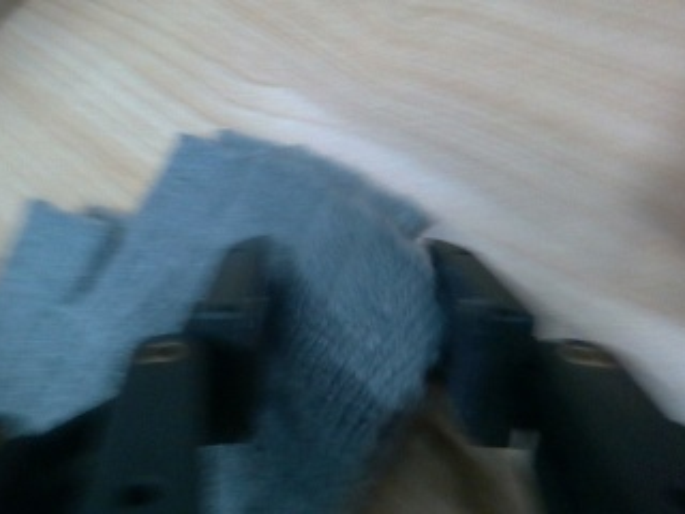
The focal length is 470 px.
1. From the camera's point of view, is point 444,198 more than 7 centimeters away?
Yes.
2. Point 360,243 and point 399,193: how much farther off is the second one (centimetres)? No need to be exact.
Approximately 4 centimeters.
3. What's the camera's distance to point 287,292 (centimetres)? No need to be exact.
Approximately 9 centimeters.
4. What's the camera's distance to point 298,260 (centimetres)? No need to be exact.
Approximately 9 centimeters.
5. What's the camera depth reading for point 18,288 (centimetres)? No need to be exact.
Approximately 11 centimeters.
6. depth from camera for point 290,260
In centimetres, please. No need to be exact.
Approximately 9 centimeters.
7. I want to know how far point 360,243 is from point 18,288. In centimetres, please. No need to be exact.
Approximately 9 centimeters.
